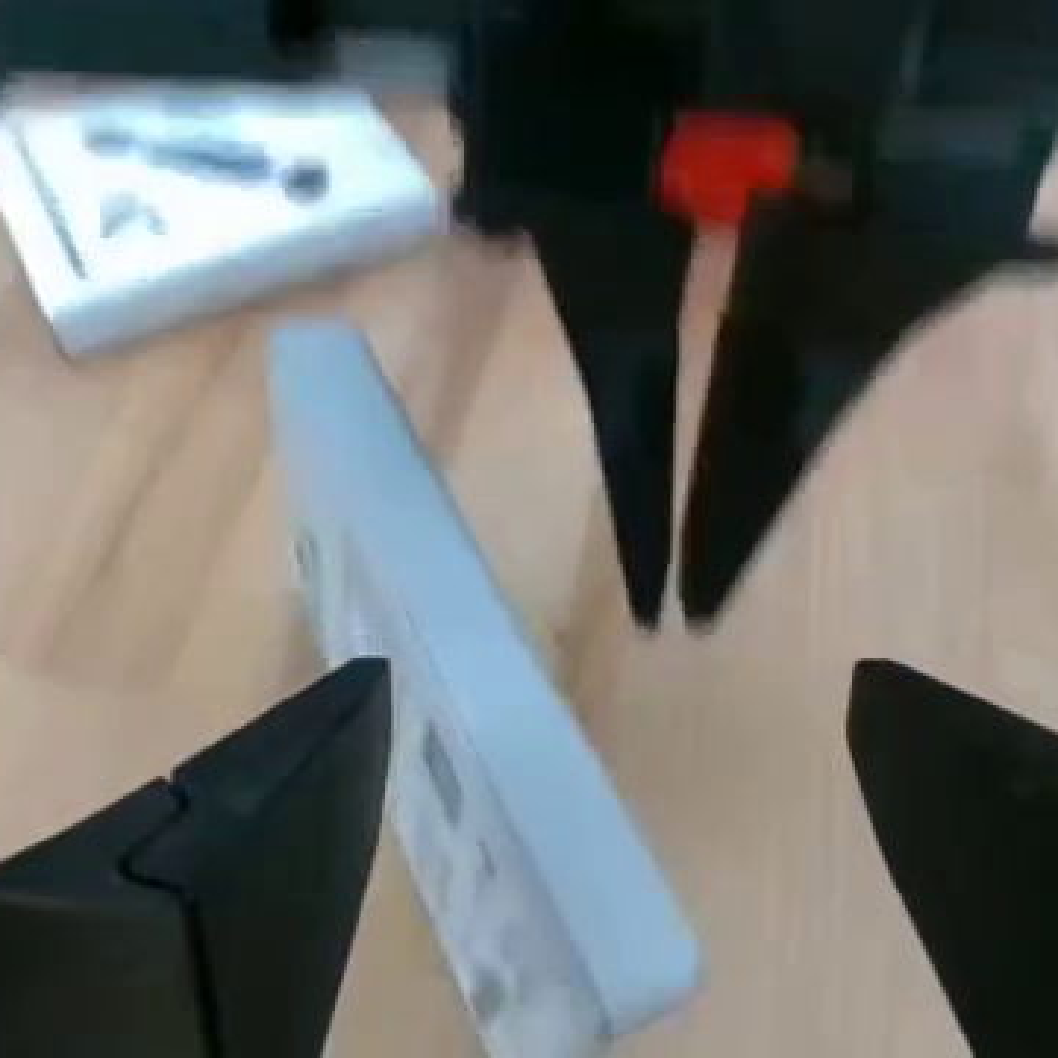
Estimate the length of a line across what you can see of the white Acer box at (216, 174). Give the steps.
True size: about 11.6 cm
Edge pixels: (15, 243), (382, 119)
Size in the image = sqrt((382 - 15)^2 + (243 - 119)^2) = 387 px
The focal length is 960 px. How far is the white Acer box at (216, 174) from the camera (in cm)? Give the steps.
Distance = focal length * true size / size in the image = 960 * 11.6 / 387 = 28.8 cm
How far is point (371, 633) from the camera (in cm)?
15.7
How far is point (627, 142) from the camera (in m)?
0.115
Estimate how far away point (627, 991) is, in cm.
10.9
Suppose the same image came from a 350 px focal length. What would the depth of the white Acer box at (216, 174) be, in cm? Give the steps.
Distance = focal length * true size / size in the image = 350 * 11.6 / 387 = 10.5 cm
